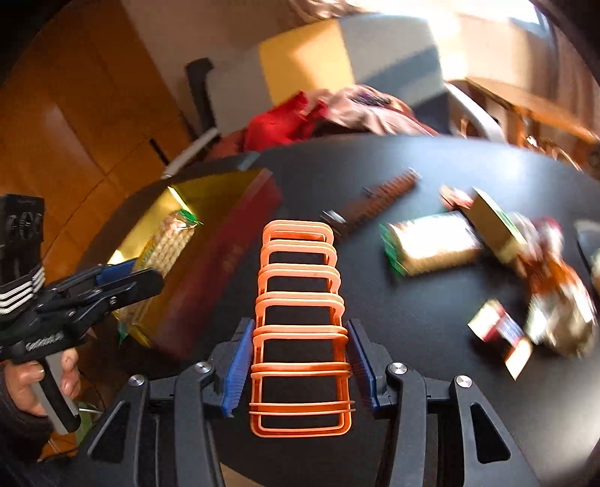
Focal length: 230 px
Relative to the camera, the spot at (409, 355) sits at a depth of 16.3 cm.
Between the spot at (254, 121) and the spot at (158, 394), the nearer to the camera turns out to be the spot at (158, 394).
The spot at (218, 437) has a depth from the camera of 16.1 cm.
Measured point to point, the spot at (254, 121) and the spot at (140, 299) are 86.0 cm apart.
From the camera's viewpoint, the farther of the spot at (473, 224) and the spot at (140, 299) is the spot at (473, 224).
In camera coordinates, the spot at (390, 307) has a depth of 19.4 cm.
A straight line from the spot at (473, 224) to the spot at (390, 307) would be 13.1 cm long.
